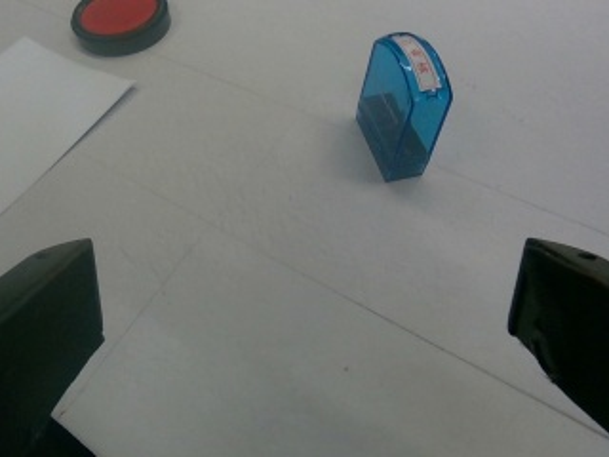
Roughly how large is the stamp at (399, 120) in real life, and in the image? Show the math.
Physical span ~ 6.7 cm
Opposite edges: (385, 179), (420, 39)
Span in pixels = sqrt((420 - 385)**2 + (179 - 39)**2) = 144 px
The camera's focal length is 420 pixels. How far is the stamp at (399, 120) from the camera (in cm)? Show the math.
Depth = focal length * physical span / span in pixels = 420 * 6.7 / 144 = 19.5 cm
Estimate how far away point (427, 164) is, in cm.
21.1
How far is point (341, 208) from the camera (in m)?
0.212
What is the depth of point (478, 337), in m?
0.175
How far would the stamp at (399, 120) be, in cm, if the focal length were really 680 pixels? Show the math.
Depth = focal length * physical span / span in pixels = 680 * 6.7 / 144 = 31.6 cm
